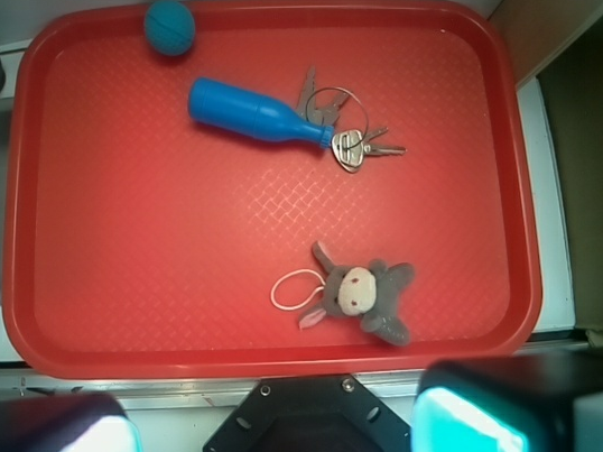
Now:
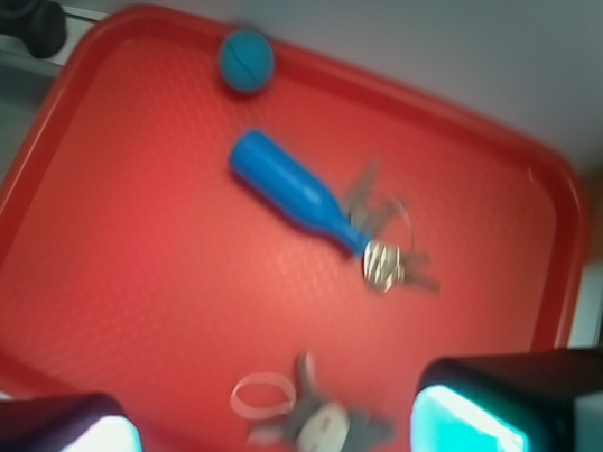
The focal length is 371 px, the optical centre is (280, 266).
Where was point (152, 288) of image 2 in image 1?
[170, 243]
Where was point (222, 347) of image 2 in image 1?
[247, 266]
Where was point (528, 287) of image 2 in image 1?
[477, 121]
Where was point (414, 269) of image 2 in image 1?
[377, 142]
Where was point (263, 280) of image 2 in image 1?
[259, 200]
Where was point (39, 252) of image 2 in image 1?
[62, 254]
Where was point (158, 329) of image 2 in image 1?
[189, 274]
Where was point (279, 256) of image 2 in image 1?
[263, 175]
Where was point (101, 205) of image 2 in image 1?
[98, 194]
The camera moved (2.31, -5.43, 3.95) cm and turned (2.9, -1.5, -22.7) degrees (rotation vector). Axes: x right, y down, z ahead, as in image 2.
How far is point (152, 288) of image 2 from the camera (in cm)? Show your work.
Same point in image 1: (170, 243)
Lens distortion: small
Without the rotation = (170, 243) rotated by (-2.9, 1.5, 22.7) degrees = (194, 223)
Shift in y = 223 − 288 = -65 px
Pixels from centre = 223 − 266 = -43 px
Depth = (focal length × move down − pixels from centre × move ahead) ÷ shift = (371 × (-5.43) − (-43) × 3.95) ÷ (-65) = (-2014.53 − (-169.85)) ÷ (-65) = -1844.68 ÷ (-65) = 28.4 cm
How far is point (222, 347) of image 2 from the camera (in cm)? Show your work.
Same point in image 1: (247, 266)
Lens distortion: small
Without the rotation = (247, 266) rotated by (-2.9, 1.5, 22.7) degrees = (255, 273)
Shift in y = 273 − 347 = -74 px
Pixels from centre = 273 − 266 = 7 px
Depth = (focal length × move down − pixels from centre × move ahead) ÷ shift = (371 × (-5.43) − 7 × 3.95) ÷ (-74) = (-2014.53 − 27.65) ÷ (-74) = -2042.18 ÷ (-74) = 27.6 cm
